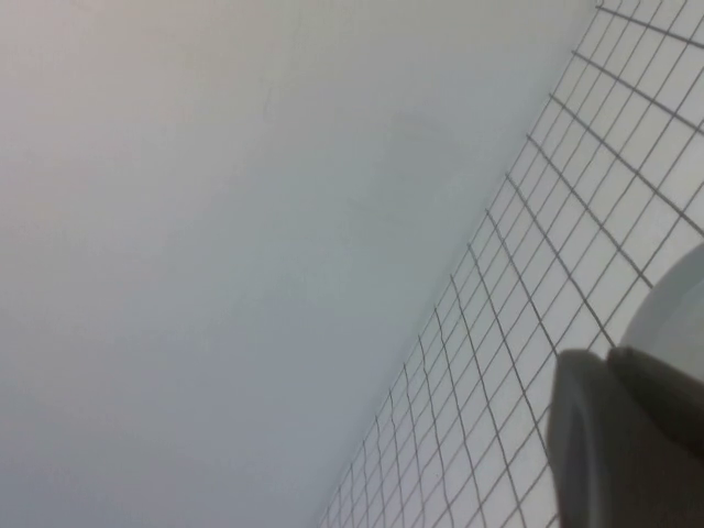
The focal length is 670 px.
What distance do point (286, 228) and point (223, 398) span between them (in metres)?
0.283

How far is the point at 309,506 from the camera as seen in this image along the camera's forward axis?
105.8 cm

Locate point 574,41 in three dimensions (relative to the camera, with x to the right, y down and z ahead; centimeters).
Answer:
(25.7, -27.1, 77.0)

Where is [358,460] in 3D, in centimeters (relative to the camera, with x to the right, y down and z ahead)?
(1.2, 28.2, 103.5)

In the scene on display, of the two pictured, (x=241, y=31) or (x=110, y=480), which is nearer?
(x=241, y=31)

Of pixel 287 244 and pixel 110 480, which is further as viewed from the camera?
pixel 110 480

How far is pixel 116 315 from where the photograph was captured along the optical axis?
0.909 meters

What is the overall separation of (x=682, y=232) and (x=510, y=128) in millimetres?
371

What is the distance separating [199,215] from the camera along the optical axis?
84.8 cm

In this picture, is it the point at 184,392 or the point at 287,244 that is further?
the point at 184,392

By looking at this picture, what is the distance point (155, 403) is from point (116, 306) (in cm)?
16.2

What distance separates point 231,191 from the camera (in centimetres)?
83.6

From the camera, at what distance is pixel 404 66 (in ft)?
2.555

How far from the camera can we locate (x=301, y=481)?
40.83 inches

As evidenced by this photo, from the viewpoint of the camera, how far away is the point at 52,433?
993 millimetres

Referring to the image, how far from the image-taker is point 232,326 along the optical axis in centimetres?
91.7

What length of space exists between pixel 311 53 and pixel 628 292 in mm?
450

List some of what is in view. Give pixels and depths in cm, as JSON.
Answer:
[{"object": "back wall", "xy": [219, 219], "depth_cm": 85.1}]
